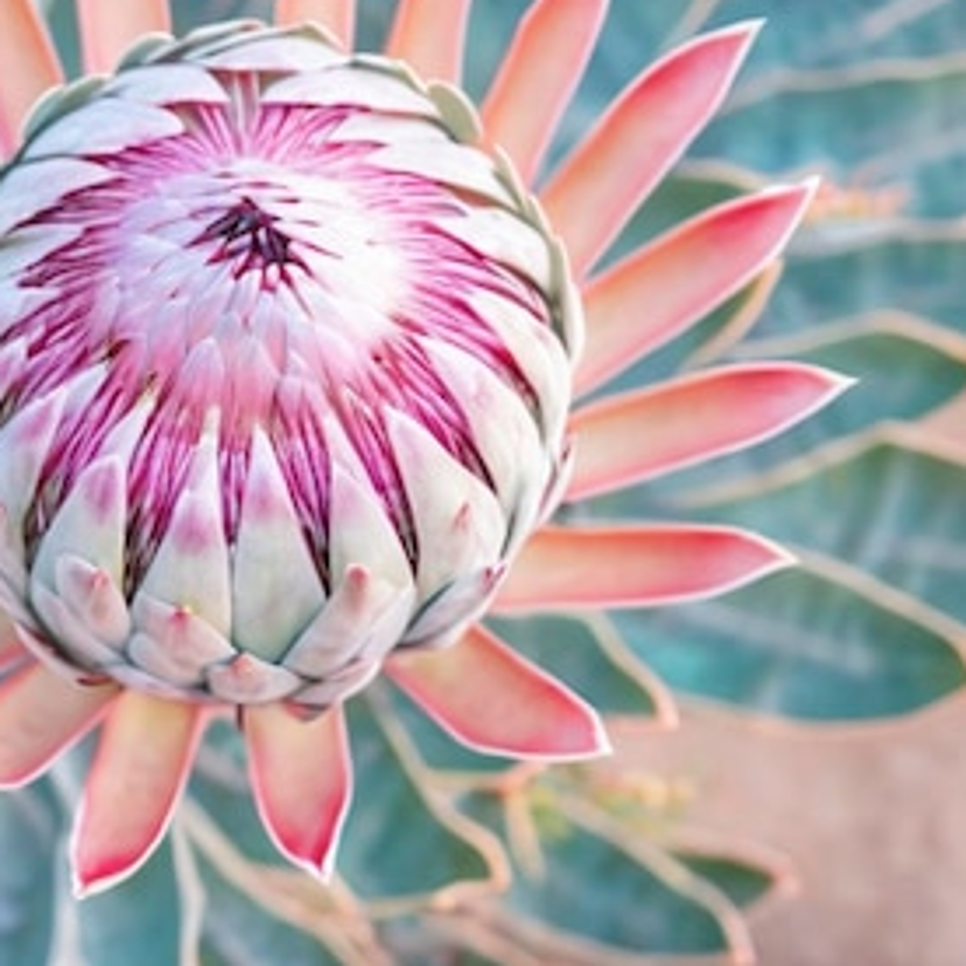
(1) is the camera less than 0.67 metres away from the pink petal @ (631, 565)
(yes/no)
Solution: yes
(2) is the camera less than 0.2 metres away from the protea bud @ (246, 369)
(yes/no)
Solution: no
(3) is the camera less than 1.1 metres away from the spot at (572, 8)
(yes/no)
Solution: yes
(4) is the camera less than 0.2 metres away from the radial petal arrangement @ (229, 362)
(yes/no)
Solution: no
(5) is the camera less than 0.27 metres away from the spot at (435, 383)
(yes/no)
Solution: no
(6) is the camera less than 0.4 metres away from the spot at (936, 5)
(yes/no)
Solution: no
